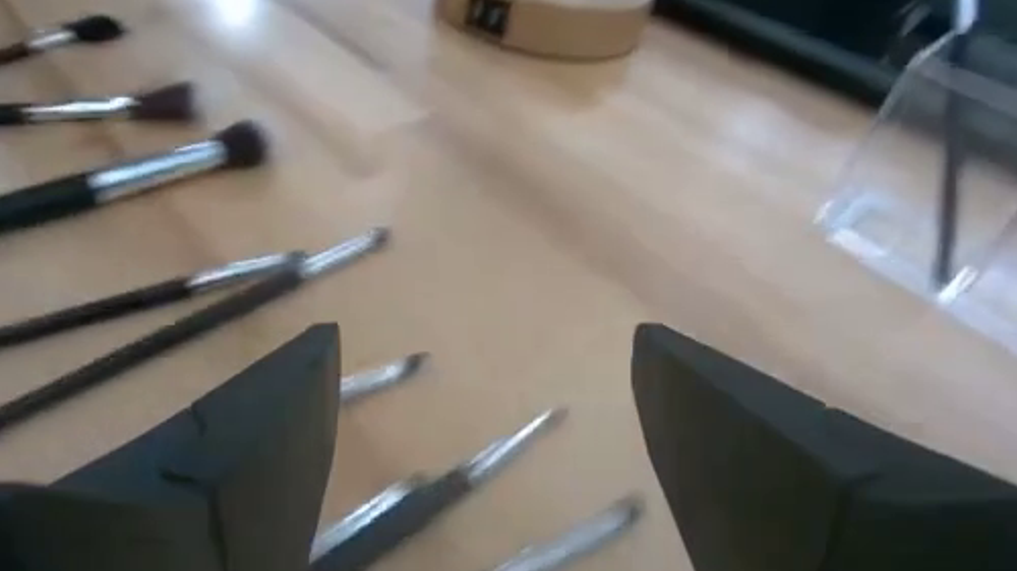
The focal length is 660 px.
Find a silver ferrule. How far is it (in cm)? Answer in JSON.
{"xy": [143, 173], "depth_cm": 24.1}
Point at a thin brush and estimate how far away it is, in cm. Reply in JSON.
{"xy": [165, 104], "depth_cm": 28.9}
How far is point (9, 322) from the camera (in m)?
0.191
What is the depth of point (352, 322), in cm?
21.1
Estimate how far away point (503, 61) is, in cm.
38.4
